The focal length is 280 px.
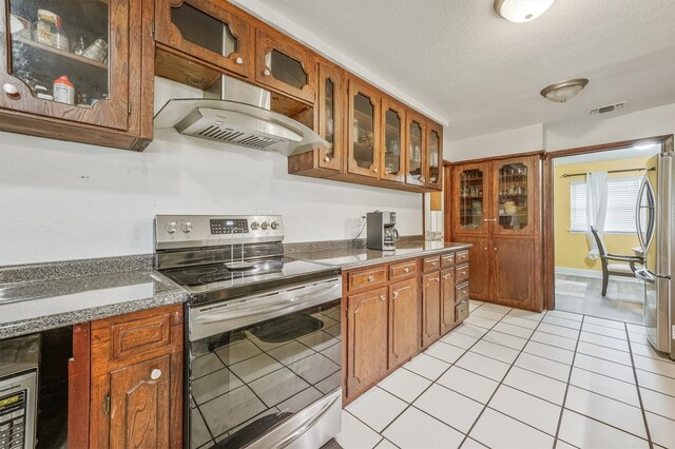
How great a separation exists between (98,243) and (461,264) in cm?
294

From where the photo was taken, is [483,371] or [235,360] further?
[483,371]

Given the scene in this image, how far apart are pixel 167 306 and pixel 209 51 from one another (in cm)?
126

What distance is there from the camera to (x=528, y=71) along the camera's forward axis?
2.32 m

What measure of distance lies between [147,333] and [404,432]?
1421 millimetres

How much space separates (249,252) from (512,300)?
355 centimetres

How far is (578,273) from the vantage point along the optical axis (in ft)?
18.9

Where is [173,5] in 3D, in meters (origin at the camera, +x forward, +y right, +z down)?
(1.33, -0.78, -1.04)

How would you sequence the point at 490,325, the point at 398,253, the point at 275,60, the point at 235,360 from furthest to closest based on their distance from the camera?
the point at 490,325 > the point at 398,253 > the point at 275,60 > the point at 235,360

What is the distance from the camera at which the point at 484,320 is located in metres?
3.23

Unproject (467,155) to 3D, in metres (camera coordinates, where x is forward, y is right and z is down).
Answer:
(4.15, 1.92, -1.02)

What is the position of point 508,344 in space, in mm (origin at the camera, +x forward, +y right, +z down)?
(2631, 1604, 1120)

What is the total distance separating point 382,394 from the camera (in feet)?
6.22

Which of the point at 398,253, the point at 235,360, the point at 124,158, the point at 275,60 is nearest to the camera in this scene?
the point at 235,360

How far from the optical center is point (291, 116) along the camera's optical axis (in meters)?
2.08

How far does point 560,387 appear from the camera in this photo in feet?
6.42

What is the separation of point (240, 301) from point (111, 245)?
818mm

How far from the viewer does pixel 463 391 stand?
6.26ft

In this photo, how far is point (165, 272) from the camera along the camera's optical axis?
4.68 feet

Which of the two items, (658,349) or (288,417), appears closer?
(288,417)

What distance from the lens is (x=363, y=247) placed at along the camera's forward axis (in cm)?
268

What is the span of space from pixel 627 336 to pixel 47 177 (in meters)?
4.63

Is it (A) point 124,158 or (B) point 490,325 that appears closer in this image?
(A) point 124,158
